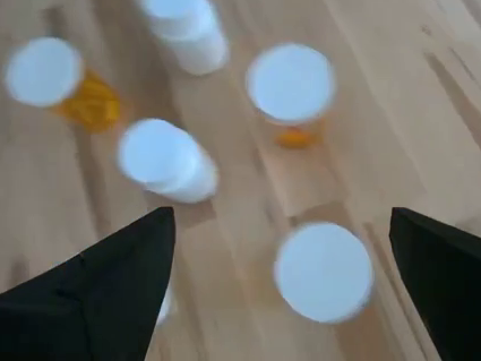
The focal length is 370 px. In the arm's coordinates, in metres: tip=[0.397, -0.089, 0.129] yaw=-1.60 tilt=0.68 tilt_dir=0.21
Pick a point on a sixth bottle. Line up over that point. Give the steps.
Sixth bottle: at (325, 271)
Spot straight below the gripper: (302, 240)
Error right in the picture ≈ 0.010 m
Error up in the picture ≈ -0.015 m
Picture right, in the arm's axes = (cos(yaw), sin(yaw)) = (cos(-1.60), sin(-1.60)) = (-0.029, -1.000)
Picture up, in the arm's axes = (-sin(yaw), cos(yaw)) = (1.000, -0.029)
Move = error right · picture right + error up · picture up = 0.010 · (-0.029, -1.000) + (-0.015) · (1.000, -0.029) = (-0.015, -0.010) m
Target = tip + move = (0.397, -0.089) + (-0.015, -0.010) = (0.382, -0.099) m
Distance to move = √((-0.015)² + (-0.010)²) = 0.018 m
Lined up before the move (within 0.02 m)? 0.018 < 0.02, so yes
